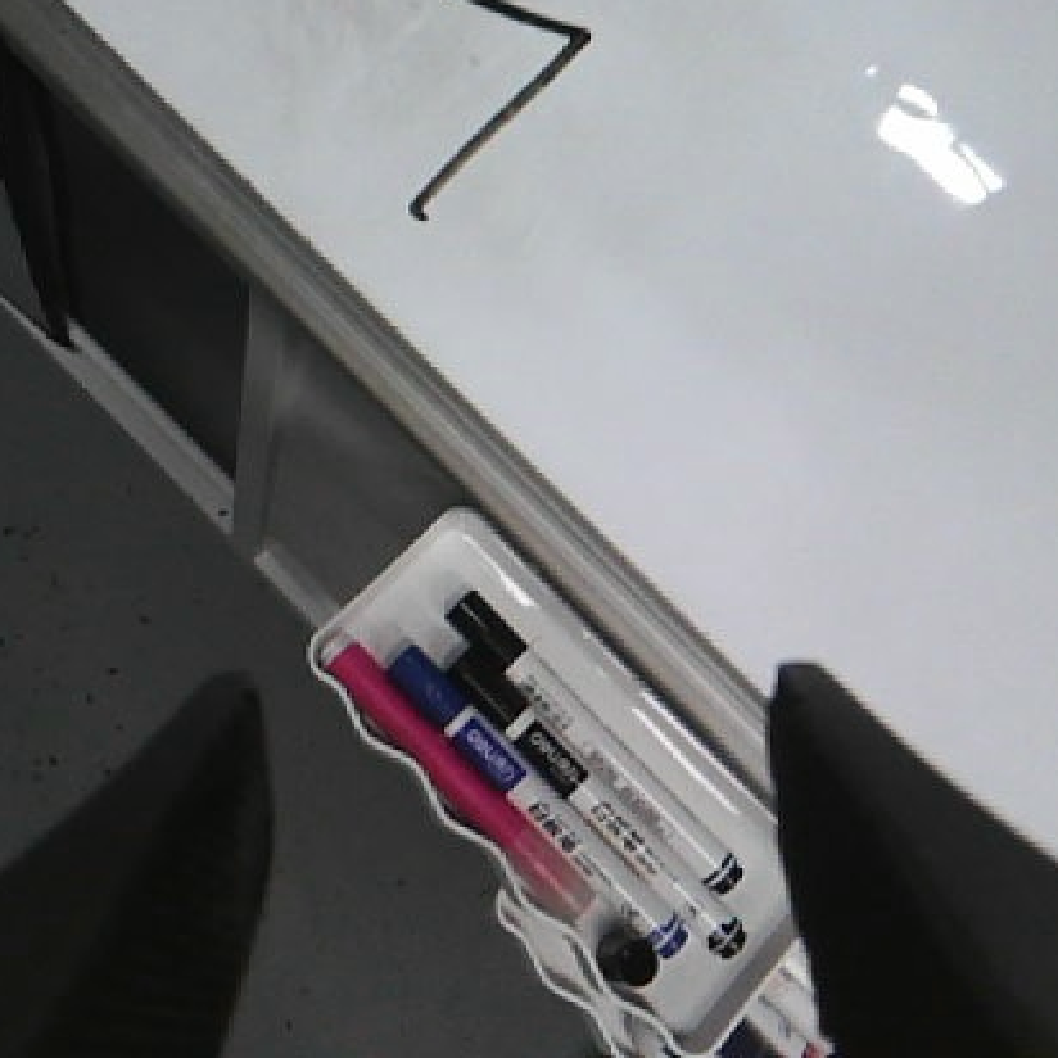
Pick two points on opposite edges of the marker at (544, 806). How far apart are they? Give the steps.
Real size ≈ 14.1 cm
Edges: (398, 658), (681, 945)
Size in the image = √((681 − 398)² + (945 − 658)²) = 403 px
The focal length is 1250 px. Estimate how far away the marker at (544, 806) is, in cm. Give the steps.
Depth = focal length × real size ÷ size in the image = 1250 × 14.1 ÷ 403 = 43.7 cm
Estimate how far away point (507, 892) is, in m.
0.459
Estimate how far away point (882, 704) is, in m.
0.308
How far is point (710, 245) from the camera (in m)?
0.298
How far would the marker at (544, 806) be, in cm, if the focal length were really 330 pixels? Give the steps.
Depth = focal length × real size ÷ size in the image = 330 × 14.1 ÷ 403 = 11.5 cm
